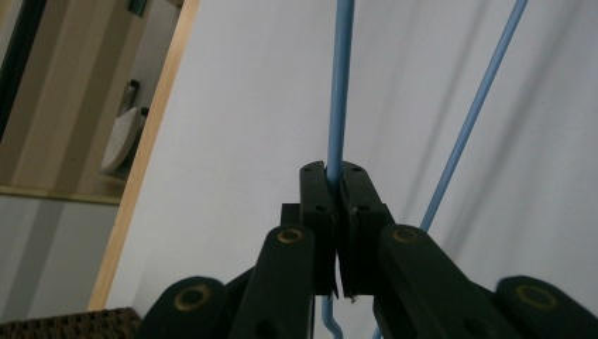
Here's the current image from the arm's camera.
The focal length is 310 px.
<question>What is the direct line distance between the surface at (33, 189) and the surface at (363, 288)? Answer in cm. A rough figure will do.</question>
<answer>140 centimetres</answer>
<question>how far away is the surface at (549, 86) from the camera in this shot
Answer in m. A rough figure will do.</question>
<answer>0.15 metres</answer>
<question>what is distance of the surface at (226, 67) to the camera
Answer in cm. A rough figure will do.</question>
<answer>33 centimetres</answer>
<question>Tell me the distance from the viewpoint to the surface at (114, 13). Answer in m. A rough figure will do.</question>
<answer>1.20 metres</answer>
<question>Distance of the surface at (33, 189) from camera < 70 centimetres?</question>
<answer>no</answer>
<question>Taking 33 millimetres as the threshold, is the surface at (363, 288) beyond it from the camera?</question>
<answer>yes</answer>
